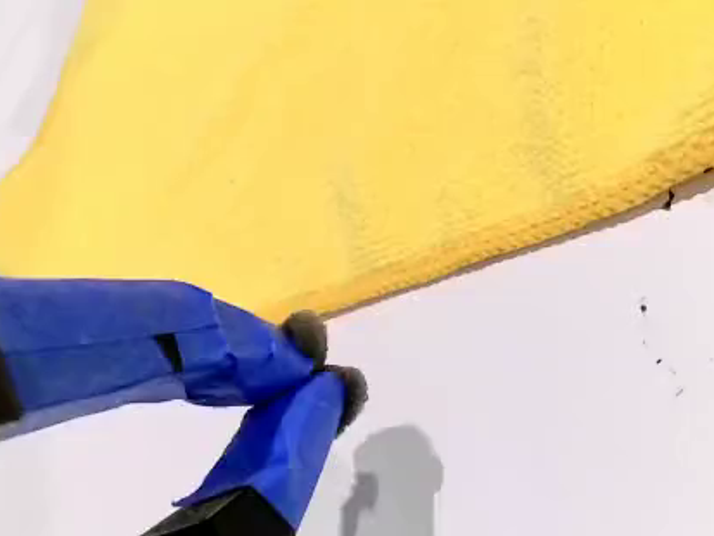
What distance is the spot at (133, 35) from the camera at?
~30.0 cm
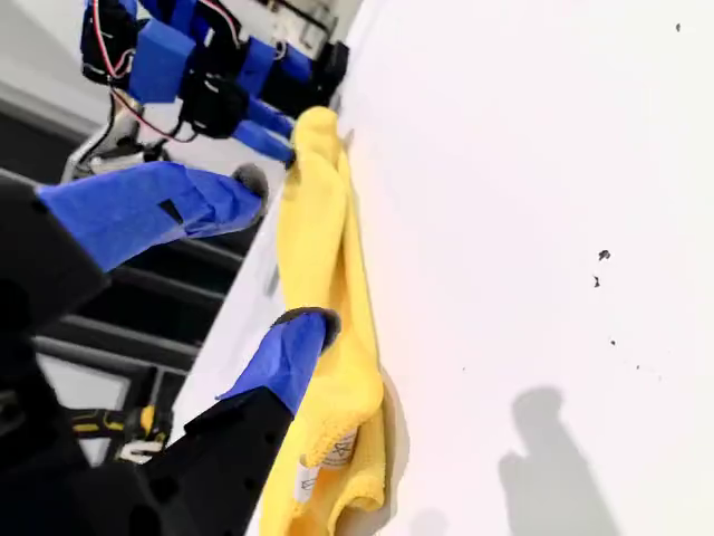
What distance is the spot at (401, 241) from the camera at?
~29.0 cm
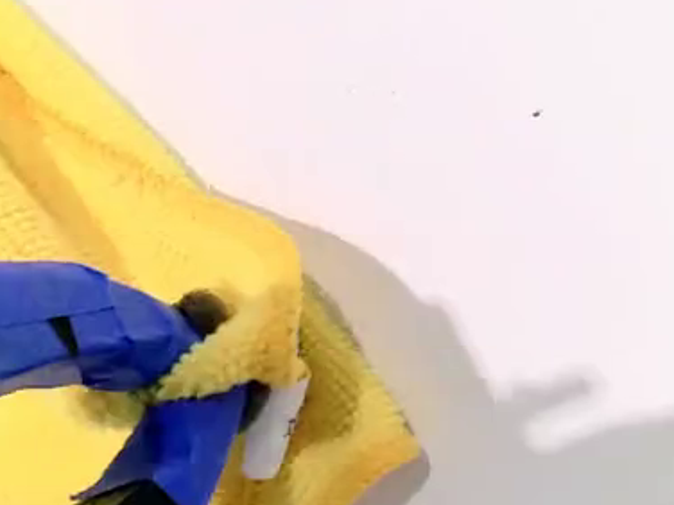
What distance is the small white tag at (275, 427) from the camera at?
~13.8 cm
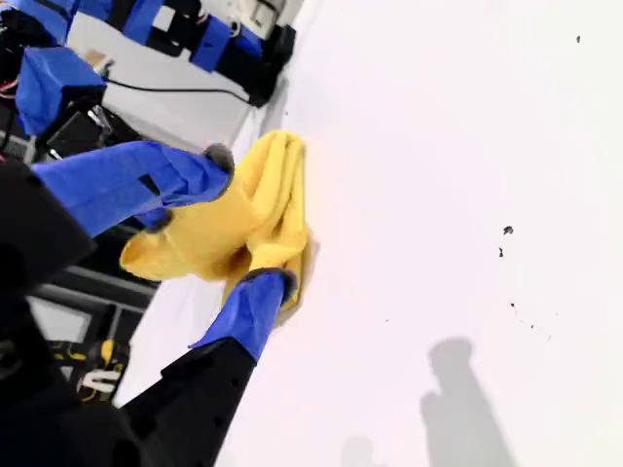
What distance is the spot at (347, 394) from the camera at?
~20.9 cm
